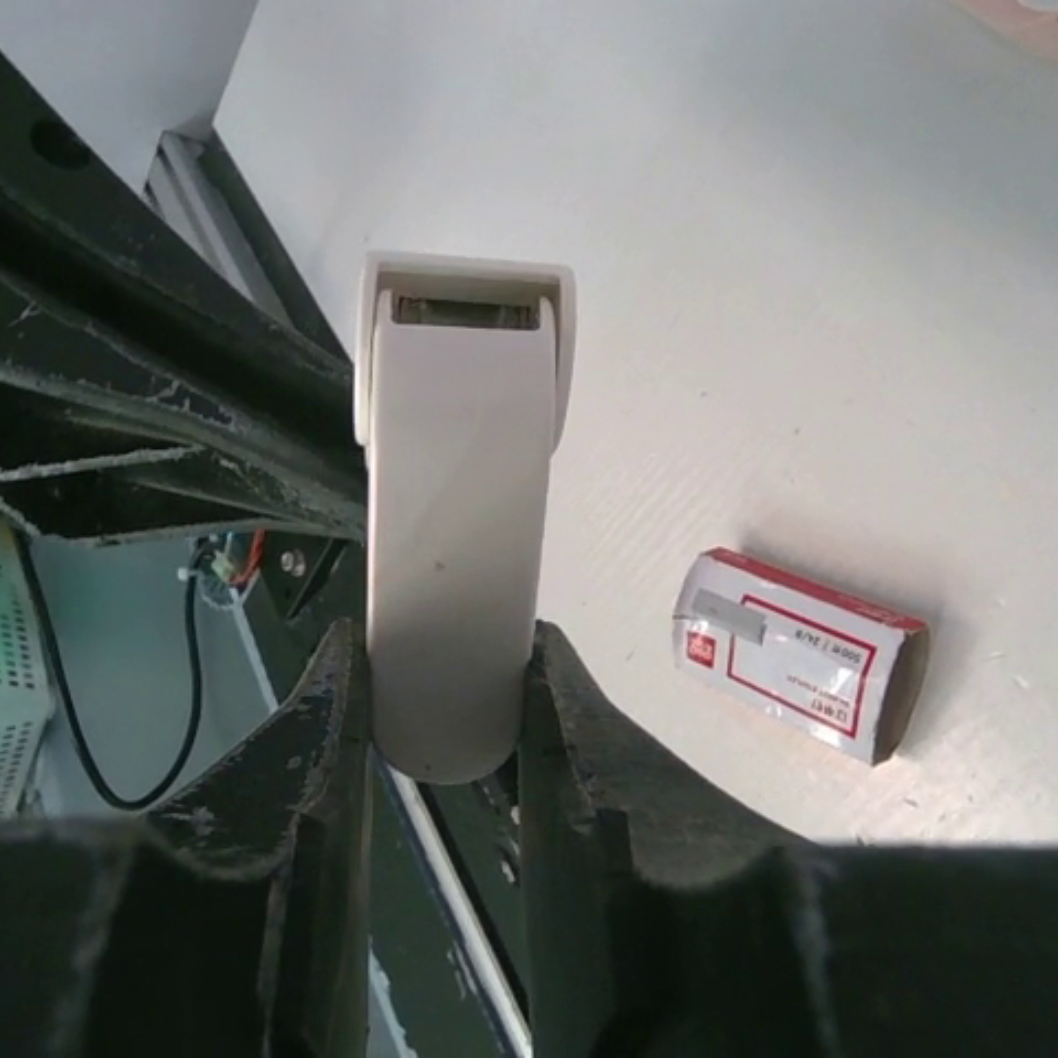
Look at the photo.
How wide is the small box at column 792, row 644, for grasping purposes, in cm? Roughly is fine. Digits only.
4
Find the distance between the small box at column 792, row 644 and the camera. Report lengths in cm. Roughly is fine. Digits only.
26
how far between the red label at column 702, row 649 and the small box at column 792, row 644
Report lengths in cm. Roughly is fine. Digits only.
3
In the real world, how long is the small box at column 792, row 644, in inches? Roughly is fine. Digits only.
3
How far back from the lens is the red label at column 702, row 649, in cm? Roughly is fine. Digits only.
28
